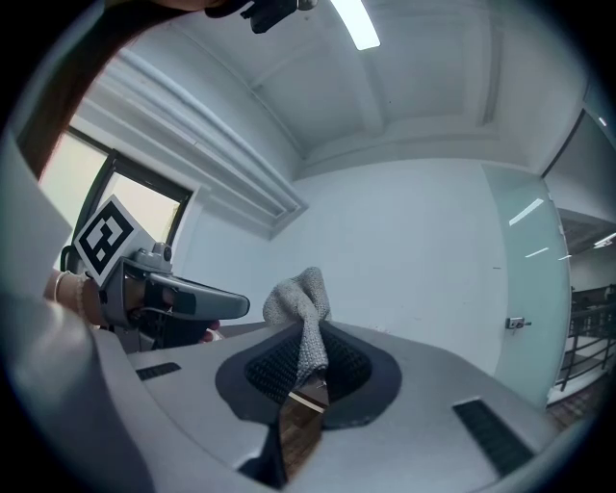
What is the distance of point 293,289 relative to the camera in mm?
129

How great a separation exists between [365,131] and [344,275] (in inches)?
93.83

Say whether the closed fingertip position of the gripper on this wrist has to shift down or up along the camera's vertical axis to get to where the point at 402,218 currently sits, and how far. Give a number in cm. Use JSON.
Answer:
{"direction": "up", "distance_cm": 33.3}

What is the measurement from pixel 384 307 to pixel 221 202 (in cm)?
189.6

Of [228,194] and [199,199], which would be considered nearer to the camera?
[199,199]

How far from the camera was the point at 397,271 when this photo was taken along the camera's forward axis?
3.657 ft

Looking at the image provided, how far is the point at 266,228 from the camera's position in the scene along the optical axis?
6.499 feet

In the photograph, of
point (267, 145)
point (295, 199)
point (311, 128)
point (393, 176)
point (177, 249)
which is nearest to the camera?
point (177, 249)

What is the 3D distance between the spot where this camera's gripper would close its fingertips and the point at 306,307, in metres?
0.009

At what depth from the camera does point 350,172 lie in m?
1.69

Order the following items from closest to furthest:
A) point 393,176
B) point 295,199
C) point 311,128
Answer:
1. point 393,176
2. point 295,199
3. point 311,128

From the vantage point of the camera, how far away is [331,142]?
2292mm

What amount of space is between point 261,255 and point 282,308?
186.2 centimetres

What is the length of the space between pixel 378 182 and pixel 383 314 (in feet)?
4.36

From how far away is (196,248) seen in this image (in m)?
1.21

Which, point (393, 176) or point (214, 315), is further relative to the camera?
point (393, 176)

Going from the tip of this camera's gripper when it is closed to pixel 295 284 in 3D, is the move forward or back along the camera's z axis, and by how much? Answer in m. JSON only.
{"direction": "forward", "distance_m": 0.027}

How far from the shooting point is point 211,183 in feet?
4.14

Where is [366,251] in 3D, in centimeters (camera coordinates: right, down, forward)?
(51.6, 3.2, 130.1)

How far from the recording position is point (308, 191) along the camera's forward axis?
194.8cm

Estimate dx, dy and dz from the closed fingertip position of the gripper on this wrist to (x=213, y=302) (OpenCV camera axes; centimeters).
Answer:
(-8.2, -0.3, 0.9)

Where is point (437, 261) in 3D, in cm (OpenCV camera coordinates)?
(102.9, 10.6, 96.5)

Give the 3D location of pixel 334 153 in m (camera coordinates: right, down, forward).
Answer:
(0.397, -1.556, 2.142)

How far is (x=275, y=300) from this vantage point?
133 mm

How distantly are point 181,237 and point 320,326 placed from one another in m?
1.53

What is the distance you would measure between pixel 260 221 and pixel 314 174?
44.23 inches

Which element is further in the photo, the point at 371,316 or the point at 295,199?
the point at 295,199
